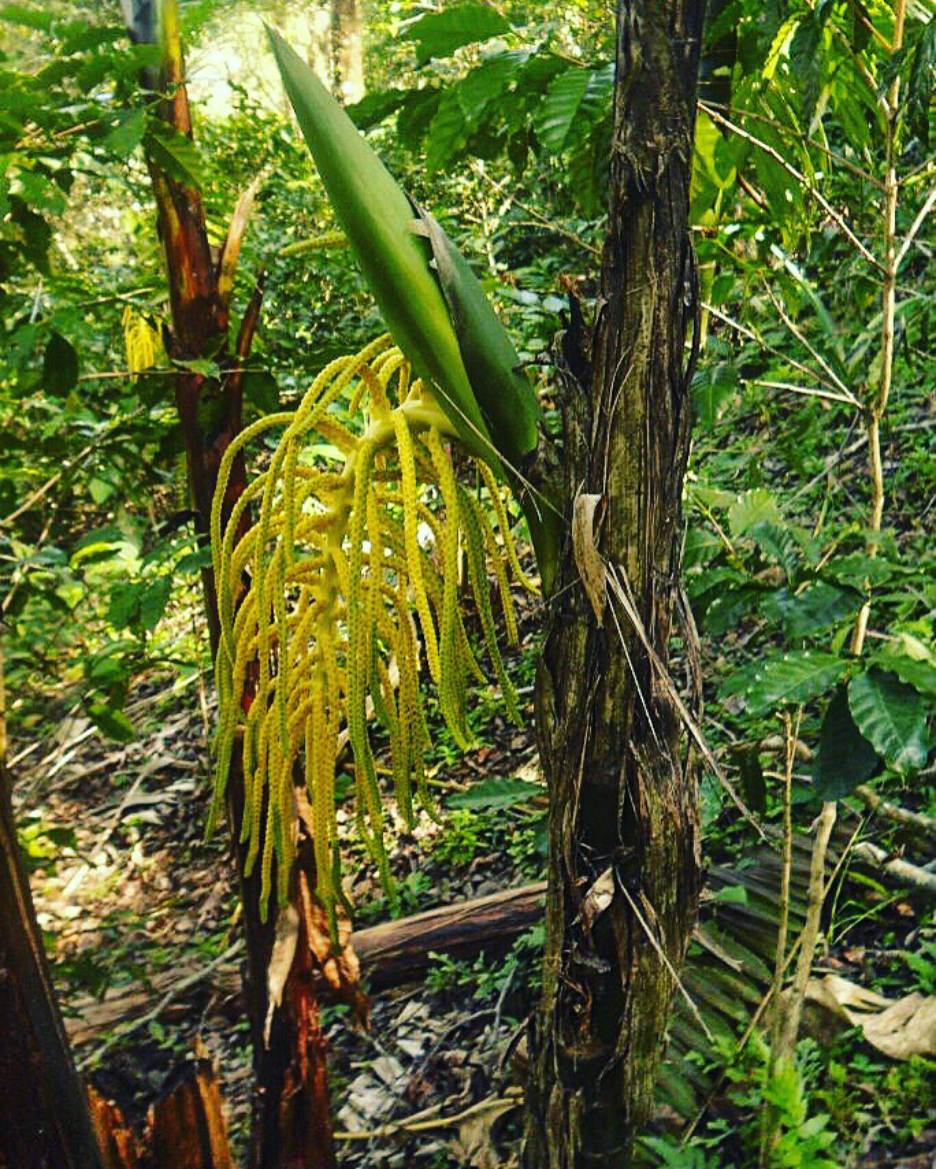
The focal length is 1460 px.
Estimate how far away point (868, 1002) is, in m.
2.275
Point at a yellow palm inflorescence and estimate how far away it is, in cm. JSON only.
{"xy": [348, 607], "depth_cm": 131.6}
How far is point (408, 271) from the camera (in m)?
1.322
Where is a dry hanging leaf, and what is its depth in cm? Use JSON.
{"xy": [281, 961], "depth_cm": 212.0}
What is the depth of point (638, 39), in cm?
129.2
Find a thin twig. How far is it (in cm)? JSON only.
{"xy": [798, 178], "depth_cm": 175.7}
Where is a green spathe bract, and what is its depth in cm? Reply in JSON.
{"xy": [424, 297], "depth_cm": 133.2}
